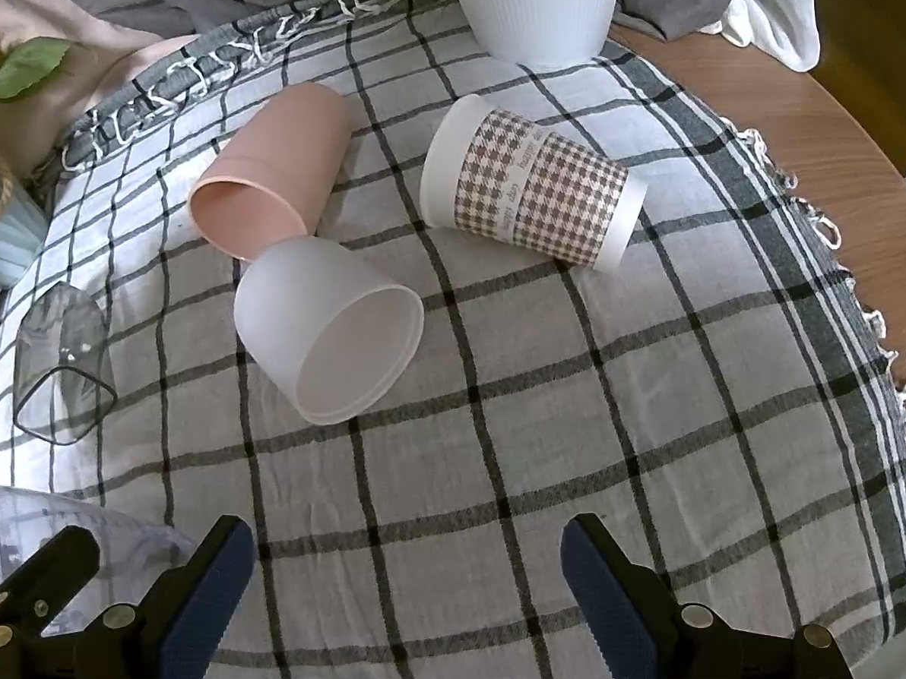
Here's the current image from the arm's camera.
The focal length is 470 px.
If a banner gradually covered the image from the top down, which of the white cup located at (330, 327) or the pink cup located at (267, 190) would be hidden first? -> The pink cup
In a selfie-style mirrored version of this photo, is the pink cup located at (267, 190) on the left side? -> No
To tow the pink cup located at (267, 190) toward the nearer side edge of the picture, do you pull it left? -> Yes
